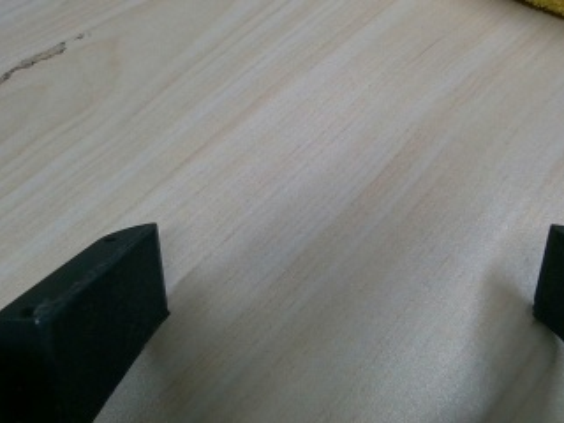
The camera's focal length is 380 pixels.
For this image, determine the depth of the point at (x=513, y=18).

14 cm

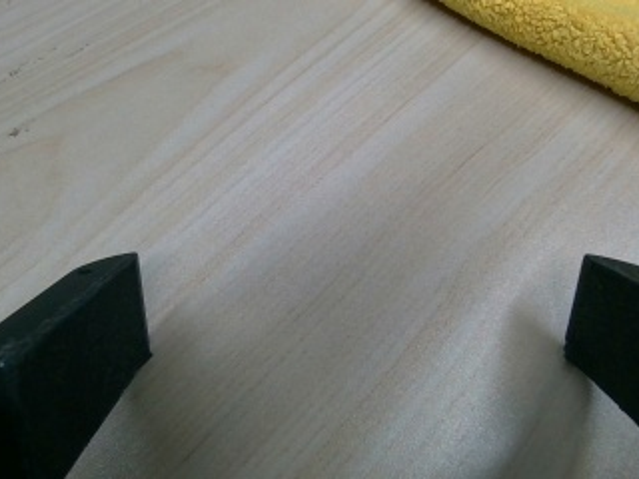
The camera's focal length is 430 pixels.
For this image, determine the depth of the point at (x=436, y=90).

13 cm

